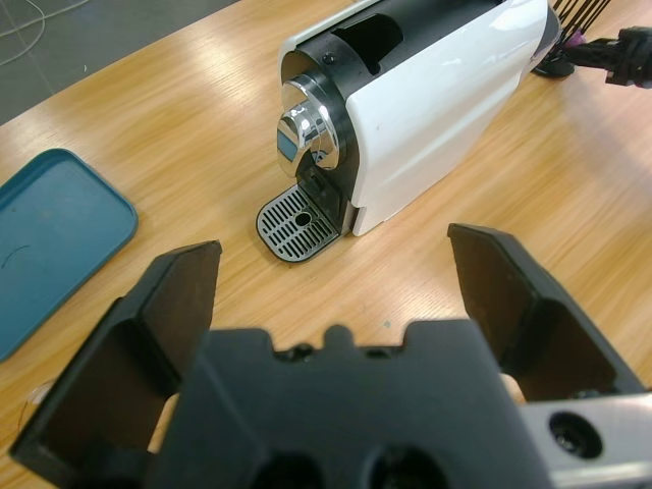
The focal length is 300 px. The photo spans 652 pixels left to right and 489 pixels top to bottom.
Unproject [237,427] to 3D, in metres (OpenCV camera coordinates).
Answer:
(-0.014, 0.024, 0.044)

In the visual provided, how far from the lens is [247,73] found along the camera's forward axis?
16.99 inches

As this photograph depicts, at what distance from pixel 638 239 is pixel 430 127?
39.4 cm

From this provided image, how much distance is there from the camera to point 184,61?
43.0 cm

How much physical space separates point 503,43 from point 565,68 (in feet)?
1.242

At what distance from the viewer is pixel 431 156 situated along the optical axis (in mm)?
282

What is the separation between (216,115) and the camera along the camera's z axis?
1.350 feet

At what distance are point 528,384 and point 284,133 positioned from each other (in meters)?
0.206

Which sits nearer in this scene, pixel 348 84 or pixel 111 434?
pixel 111 434

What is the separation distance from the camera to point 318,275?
1.200ft

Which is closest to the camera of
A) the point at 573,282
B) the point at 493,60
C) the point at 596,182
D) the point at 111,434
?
the point at 111,434

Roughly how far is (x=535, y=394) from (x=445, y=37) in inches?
8.20

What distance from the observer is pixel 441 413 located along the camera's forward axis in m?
0.044

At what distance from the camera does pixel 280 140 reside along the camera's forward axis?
0.227 meters

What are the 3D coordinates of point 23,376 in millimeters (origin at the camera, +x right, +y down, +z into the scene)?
(-335, 122, 317)

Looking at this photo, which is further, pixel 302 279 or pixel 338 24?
pixel 302 279

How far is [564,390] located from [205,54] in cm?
55.0

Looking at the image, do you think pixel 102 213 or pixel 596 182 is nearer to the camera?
pixel 102 213

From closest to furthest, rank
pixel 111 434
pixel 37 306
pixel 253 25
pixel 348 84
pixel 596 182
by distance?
pixel 111 434 < pixel 348 84 < pixel 37 306 < pixel 596 182 < pixel 253 25

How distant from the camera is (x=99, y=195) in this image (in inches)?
14.59

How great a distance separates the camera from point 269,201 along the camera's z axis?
1.266 ft

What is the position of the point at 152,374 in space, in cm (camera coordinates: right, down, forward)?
(-4.8, 2.9, 8.0)

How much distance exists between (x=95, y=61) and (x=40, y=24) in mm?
427
